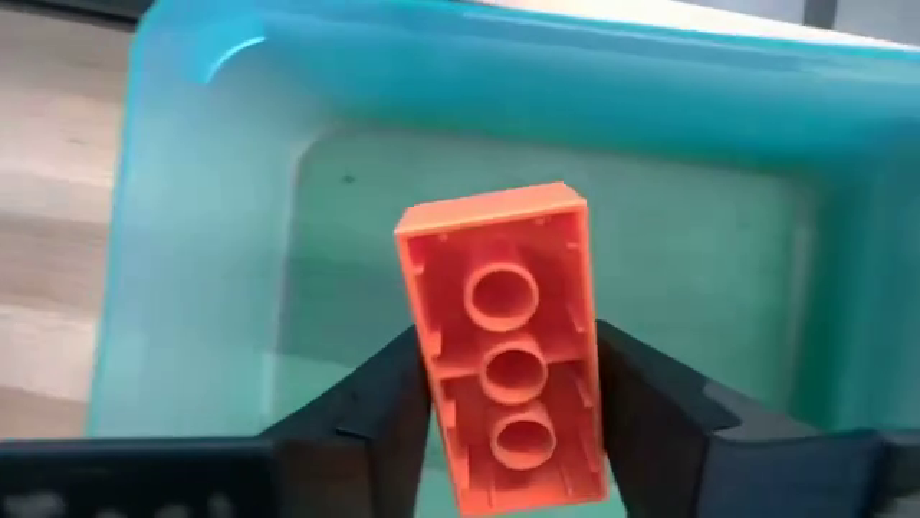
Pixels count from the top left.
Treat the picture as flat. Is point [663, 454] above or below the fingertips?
Below.
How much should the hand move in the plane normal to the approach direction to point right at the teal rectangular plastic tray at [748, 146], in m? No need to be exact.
Right 0.07 m, up 0.04 m.
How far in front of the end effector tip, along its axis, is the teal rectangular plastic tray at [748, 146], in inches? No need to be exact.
2 in.
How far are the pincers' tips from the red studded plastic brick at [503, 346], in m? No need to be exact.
0.03 m.
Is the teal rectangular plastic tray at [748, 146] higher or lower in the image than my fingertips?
Higher.
